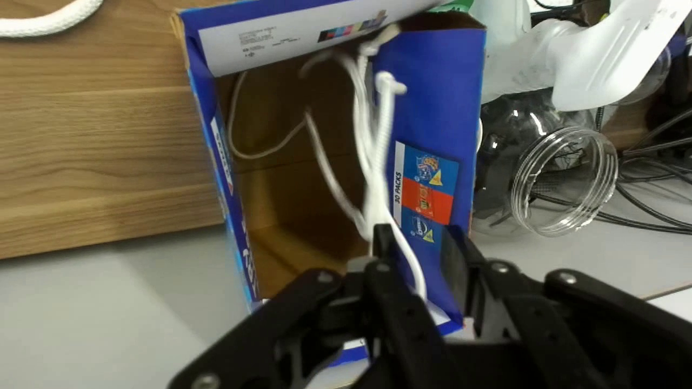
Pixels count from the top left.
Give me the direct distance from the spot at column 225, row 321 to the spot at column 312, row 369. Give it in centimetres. 28.5
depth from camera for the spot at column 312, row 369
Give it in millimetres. 116
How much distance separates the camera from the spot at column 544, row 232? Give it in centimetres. 44.5
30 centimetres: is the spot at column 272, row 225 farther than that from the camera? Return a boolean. true
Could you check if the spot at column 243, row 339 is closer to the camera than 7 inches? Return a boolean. true
